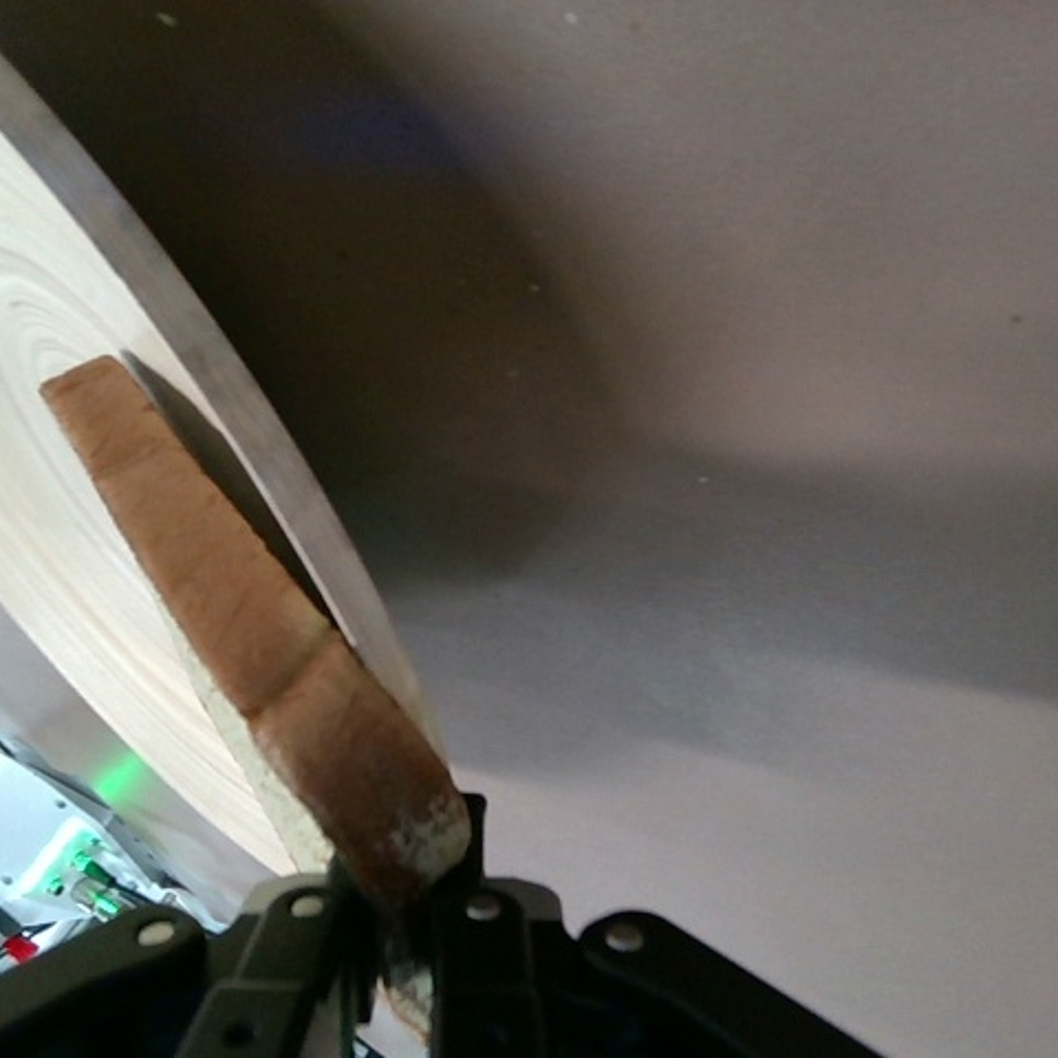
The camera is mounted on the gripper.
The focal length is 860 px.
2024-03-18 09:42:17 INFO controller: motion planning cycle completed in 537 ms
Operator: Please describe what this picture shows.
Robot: A black gripper holds a slice of bread with a brown crust beside a pale, round-edged wooden board on a greyish surface, with some electronic equipment and a green light at the lower left.
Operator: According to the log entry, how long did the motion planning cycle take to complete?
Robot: The motion planning cycle took 537 ms to complete.
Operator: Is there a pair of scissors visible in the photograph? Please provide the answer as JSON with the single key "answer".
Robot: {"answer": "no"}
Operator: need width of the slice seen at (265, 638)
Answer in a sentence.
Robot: Edge to edge, the slice seen at (265, 638) spans 1.8cm.
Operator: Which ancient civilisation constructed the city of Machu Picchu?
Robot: Machu Picchu was constructed by the Inca civilisation.
